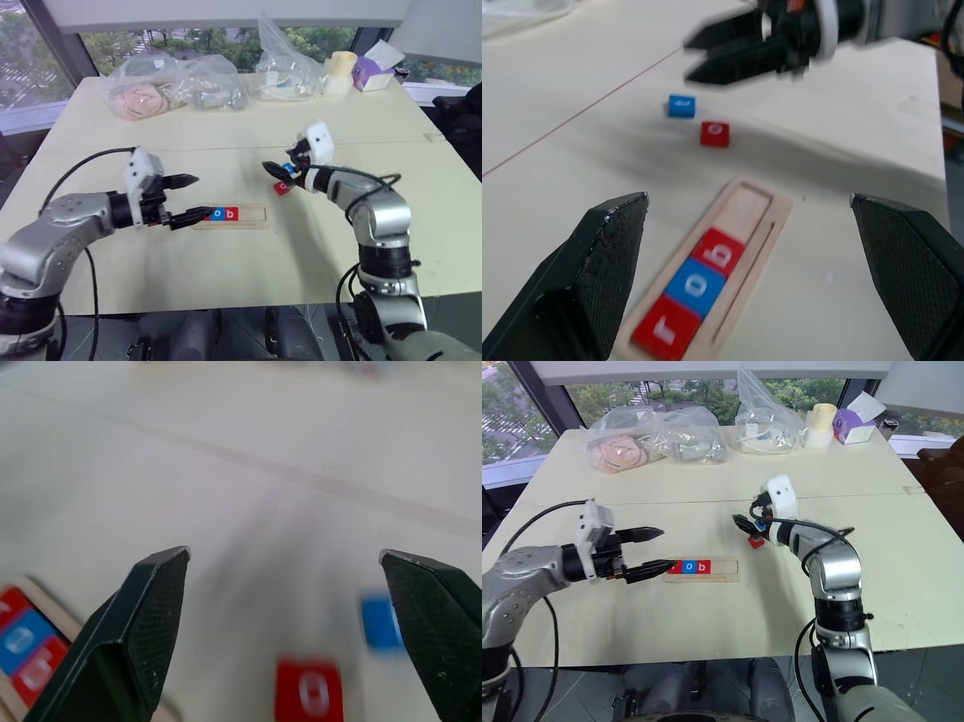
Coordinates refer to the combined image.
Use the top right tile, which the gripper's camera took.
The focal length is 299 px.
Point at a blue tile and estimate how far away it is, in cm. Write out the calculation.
Location: (681, 106)
Edge pixels: (669, 105), (694, 107)
Apparent size = √((694 − 669)² + (107 − 105)²) = 25 px
Real size ≈ 2.8 cm
Distance = focal length × real size ÷ apparent size = 299 × 2.8 ÷ 25 = 33.5 cm
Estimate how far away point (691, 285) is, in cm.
19.8
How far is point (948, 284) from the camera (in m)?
0.060
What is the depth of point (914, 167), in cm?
32.8
